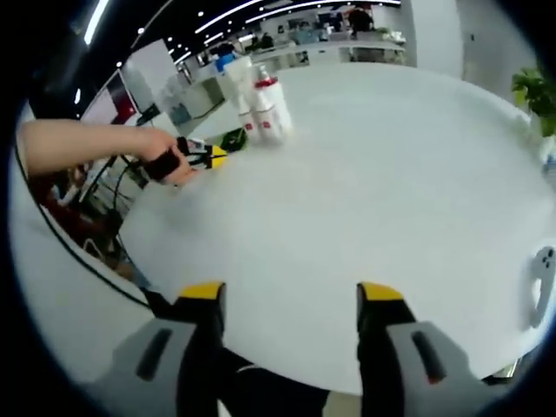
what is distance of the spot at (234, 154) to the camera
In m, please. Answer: approximately 0.386 m
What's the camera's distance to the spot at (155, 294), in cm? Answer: approximately 21.9 cm
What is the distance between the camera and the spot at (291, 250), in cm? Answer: approximately 21.8 cm
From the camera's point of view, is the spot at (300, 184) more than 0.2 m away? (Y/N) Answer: Y
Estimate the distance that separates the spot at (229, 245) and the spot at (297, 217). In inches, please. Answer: approximately 4.1 in
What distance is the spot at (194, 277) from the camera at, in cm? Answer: approximately 22.7 cm
